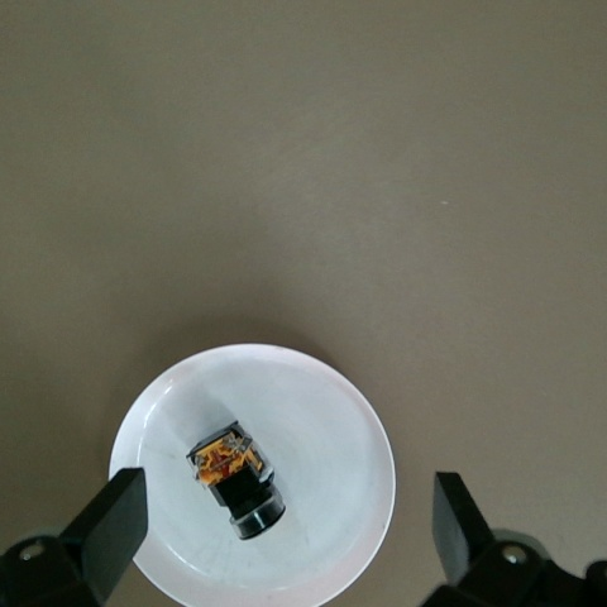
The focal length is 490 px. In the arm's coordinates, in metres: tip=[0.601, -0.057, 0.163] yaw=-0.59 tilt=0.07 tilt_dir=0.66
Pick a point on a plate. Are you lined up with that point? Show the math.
Plate: pixel (314, 424)
Going straight down, the gripper lands at: (302, 383)
Gap right in the picture ≈ 0.007 m
Gap up in the picture ≈ -0.028 m
Picture right, in the arm's axes = (cos(yaw), sin(yaw)) = (cos(-0.59), sin(-0.59)) = (0.831, -0.556)
Picture up, in the arm's axes = (-sin(yaw), cos(yaw)) = (0.556, 0.831)
Move = gap right * picture right + gap up * picture up = 0.007 * (0.831, -0.556) + (-0.028) * (0.556, 0.831) = (-0.010, -0.027) m
New position = tip + move = (0.601, -0.057) + (-0.010, -0.027) = (0.591, -0.084) m
Length of the move = sqrt((-0.010)^2 + (-0.027)^2) = 0.029 m
Lined up (within 0.02 m)? 0.029 >= 0.02, so no
